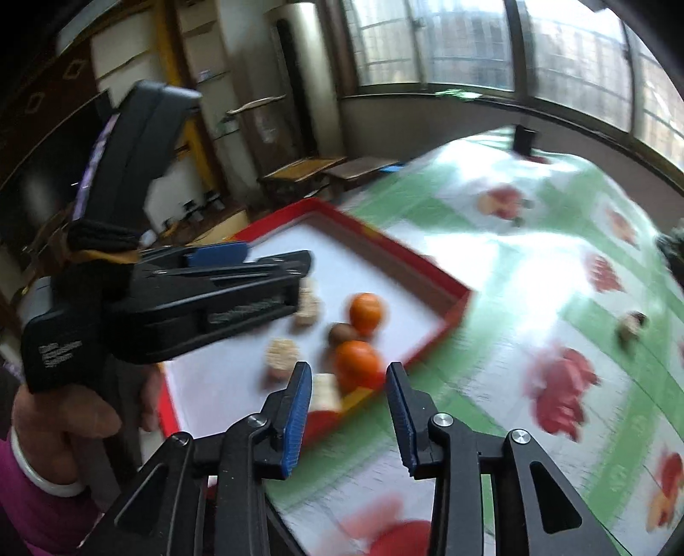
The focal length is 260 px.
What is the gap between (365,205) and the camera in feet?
1.172

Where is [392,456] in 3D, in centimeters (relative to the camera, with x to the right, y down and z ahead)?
(3.2, 10.2, 15.3)

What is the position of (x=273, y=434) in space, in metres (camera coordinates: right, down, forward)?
(-0.022, 0.041, 0.073)

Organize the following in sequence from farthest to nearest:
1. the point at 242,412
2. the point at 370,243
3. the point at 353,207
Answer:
the point at 353,207 > the point at 370,243 > the point at 242,412

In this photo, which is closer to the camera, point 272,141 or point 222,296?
point 222,296

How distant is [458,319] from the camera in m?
0.200

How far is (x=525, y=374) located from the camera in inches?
6.68

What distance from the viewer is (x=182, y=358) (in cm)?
22.4

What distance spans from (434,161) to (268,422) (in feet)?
1.463

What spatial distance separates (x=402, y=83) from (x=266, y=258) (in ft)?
6.160

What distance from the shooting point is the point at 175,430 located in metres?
0.159

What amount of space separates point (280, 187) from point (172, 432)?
157.8 centimetres

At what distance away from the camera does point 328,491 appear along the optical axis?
0.142 meters

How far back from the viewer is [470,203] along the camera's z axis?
1.059 feet

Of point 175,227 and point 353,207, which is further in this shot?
point 175,227

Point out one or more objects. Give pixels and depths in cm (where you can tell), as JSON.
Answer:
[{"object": "red-rimmed white tray", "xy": [448, 307]}, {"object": "brown kiwi", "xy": [342, 332], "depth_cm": 19.5}]

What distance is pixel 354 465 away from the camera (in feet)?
0.502

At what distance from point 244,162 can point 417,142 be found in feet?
4.060
